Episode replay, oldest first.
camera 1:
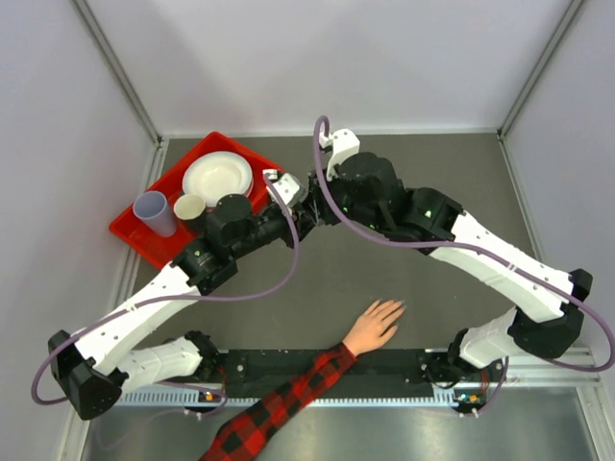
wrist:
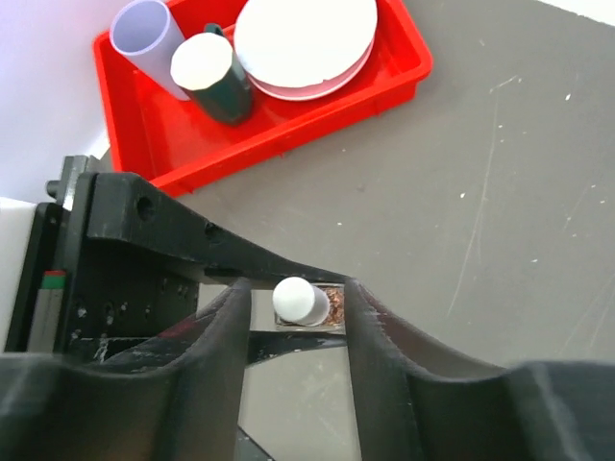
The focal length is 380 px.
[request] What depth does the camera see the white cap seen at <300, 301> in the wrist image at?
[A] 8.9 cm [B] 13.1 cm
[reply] B
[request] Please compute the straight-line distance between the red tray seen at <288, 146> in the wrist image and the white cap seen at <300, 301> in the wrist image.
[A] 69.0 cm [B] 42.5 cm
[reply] B
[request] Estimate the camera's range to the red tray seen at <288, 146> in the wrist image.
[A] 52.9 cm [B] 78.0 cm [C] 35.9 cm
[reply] A
